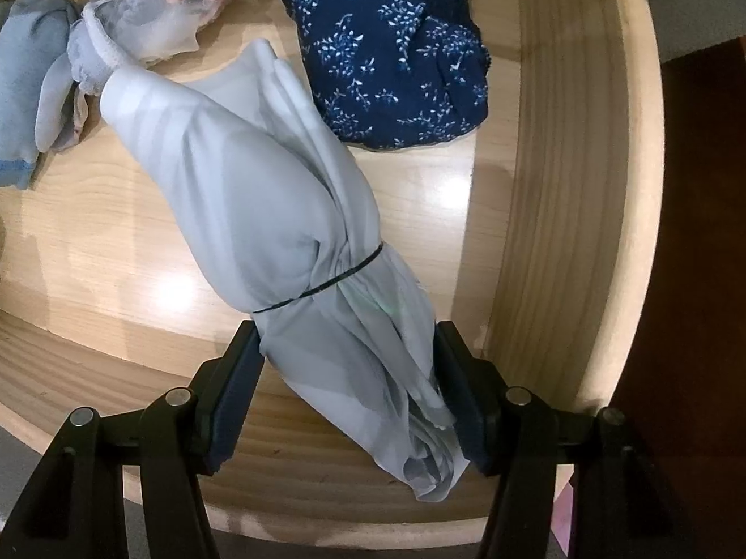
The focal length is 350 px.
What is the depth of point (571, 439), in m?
0.06
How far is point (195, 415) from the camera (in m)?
0.07
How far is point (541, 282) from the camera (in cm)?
10.9
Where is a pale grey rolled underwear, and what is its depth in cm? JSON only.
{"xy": [257, 172], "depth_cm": 9.0}
